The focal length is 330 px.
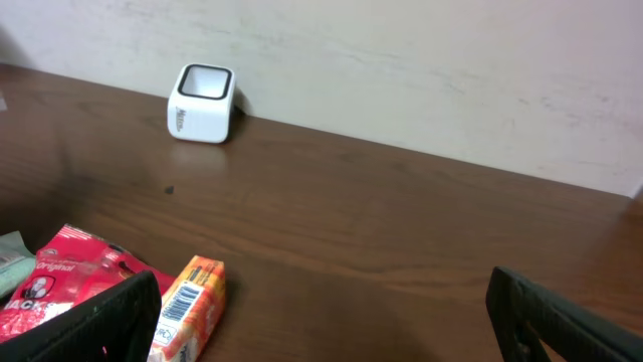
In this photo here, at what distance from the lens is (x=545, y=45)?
0.481 meters

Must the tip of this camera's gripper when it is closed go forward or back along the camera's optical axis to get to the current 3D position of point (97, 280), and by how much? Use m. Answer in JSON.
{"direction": "forward", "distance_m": 0.130}

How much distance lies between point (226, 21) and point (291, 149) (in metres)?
0.235

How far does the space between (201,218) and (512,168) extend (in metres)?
0.532

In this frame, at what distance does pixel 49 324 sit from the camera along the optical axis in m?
0.063

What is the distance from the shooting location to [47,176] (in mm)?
370

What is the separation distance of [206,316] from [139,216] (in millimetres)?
174

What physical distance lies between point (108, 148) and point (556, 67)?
0.664 meters

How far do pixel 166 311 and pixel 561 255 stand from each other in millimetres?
445

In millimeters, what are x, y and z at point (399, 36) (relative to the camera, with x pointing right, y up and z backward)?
(125, 221, -502)

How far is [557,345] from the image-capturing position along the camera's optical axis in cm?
7.0

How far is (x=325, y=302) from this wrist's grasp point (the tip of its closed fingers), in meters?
0.208

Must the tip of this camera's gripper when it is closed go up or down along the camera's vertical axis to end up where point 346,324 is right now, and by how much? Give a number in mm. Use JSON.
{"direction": "down", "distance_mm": 87}

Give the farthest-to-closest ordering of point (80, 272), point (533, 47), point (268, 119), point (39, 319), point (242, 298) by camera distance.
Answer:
point (268, 119), point (533, 47), point (242, 298), point (80, 272), point (39, 319)

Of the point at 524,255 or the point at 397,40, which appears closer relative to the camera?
the point at 524,255

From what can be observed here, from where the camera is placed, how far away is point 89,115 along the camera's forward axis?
1.668 feet

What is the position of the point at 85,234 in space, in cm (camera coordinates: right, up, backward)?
(-19.0, -4.5, -26.4)

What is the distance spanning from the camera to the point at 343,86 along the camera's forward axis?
553 mm

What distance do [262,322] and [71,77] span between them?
25.17 inches

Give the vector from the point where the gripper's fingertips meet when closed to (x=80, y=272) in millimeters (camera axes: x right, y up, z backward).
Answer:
(-167, -30, -132)

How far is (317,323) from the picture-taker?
270 millimetres

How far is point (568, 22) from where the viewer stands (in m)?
0.463

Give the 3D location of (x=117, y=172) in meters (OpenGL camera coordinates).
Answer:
(-0.248, 0.009, -0.398)

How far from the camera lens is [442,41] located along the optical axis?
49.7 centimetres

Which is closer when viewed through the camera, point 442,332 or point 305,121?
point 442,332

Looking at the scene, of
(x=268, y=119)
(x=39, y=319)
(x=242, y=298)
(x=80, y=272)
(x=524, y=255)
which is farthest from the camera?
(x=268, y=119)

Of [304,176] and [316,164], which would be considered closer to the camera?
[304,176]
